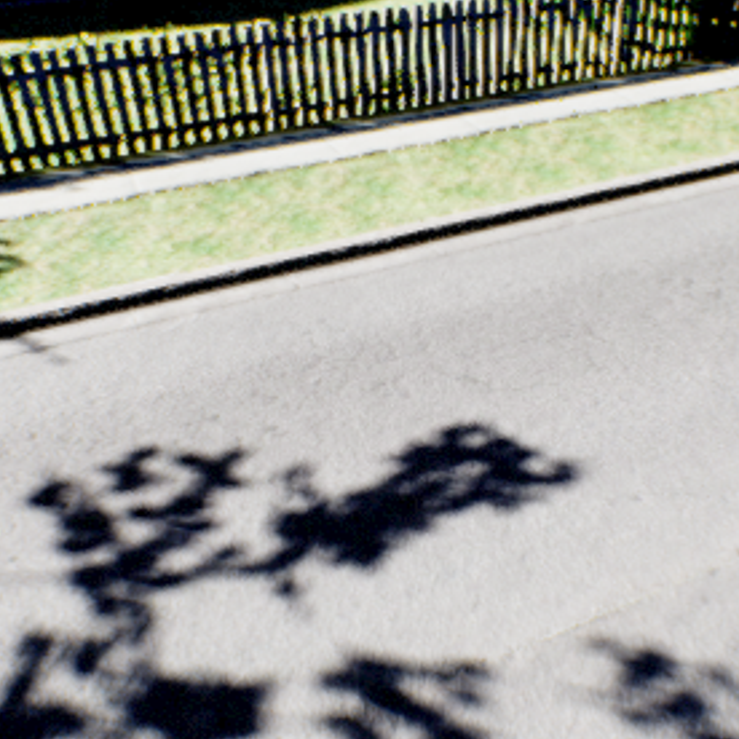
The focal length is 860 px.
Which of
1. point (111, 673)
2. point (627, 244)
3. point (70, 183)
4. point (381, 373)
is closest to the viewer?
point (111, 673)

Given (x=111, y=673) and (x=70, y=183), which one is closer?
(x=111, y=673)

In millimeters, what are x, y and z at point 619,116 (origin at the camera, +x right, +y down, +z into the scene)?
(3092, -3109, 10275)

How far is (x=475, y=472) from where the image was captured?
5.18 meters

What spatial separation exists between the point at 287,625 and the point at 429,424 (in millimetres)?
1770

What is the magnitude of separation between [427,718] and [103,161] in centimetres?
786

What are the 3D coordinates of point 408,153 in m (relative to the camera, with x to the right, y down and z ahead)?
(0.46, -2.42, 9.56)

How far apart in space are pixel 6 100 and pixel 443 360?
6.09 metres

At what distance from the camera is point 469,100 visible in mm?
11099

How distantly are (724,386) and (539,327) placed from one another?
4.75 feet

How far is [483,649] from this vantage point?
4108 millimetres

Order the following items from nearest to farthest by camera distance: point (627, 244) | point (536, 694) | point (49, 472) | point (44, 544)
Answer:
point (536, 694), point (44, 544), point (49, 472), point (627, 244)

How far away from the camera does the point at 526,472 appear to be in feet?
16.9

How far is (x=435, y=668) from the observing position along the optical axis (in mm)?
4045

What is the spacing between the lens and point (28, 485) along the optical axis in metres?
5.41

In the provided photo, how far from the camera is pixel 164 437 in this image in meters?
5.71

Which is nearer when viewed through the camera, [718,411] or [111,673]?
[111,673]

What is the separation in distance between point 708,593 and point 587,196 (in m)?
5.04

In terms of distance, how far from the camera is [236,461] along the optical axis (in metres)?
5.45

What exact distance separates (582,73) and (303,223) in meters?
5.81

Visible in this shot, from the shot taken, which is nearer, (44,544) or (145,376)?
(44,544)

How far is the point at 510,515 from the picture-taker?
4852 millimetres

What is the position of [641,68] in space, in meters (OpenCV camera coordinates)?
(3.95, -4.36, 12.07)
